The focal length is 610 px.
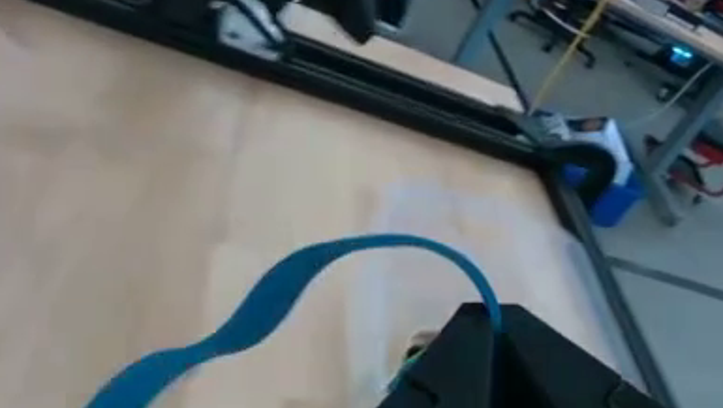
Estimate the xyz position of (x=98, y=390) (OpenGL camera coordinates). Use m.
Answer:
(-0.115, -0.082, -0.276)

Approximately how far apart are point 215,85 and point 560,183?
32.9 cm

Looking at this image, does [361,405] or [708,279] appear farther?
[708,279]

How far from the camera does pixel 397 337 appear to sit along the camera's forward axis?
0.36 meters

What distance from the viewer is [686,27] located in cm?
216.9

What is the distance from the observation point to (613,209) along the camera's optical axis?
2.30 metres

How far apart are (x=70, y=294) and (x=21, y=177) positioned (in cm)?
8.5

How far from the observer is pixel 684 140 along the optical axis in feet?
8.75

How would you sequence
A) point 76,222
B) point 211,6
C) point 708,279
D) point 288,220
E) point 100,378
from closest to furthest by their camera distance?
point 100,378, point 76,222, point 288,220, point 211,6, point 708,279

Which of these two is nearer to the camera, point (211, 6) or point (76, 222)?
point (76, 222)

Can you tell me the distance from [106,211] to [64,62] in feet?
0.48

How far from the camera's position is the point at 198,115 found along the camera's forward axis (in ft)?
1.50

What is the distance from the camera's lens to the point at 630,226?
2.45 meters

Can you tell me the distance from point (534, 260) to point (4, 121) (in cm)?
37.8

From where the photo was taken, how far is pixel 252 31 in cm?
53.0

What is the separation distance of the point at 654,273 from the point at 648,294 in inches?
6.02

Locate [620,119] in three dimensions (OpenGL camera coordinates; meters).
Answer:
(1.364, 0.446, -3.069)

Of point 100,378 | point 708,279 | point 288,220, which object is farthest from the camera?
point 708,279

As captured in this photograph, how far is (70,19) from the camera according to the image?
0.49 metres

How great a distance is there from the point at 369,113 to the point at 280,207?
0.575 ft

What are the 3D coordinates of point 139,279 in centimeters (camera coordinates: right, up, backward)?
(-11.5, -4.0, -33.0)

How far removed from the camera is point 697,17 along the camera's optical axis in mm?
2356

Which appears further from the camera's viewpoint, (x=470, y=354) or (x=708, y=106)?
(x=708, y=106)
